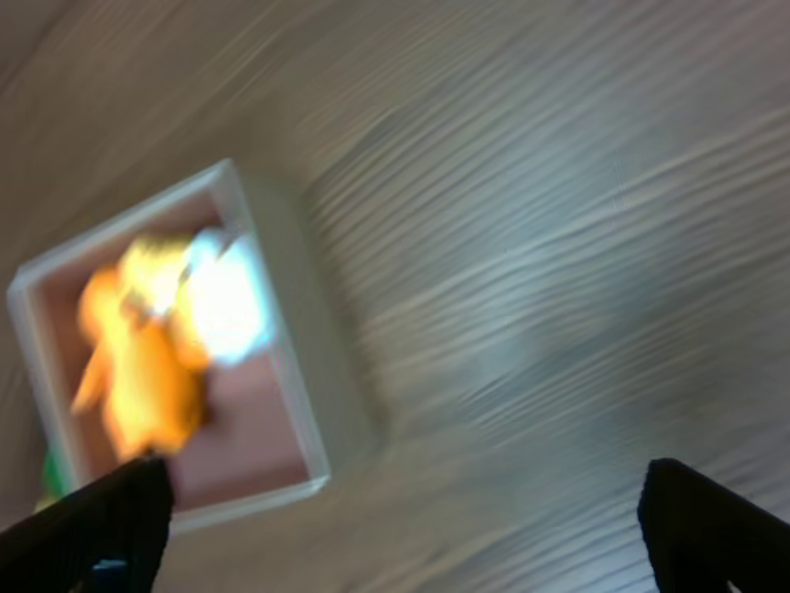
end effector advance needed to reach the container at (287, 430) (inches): 10
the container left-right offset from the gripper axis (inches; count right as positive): -3
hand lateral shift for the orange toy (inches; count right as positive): -7
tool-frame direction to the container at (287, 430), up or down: down
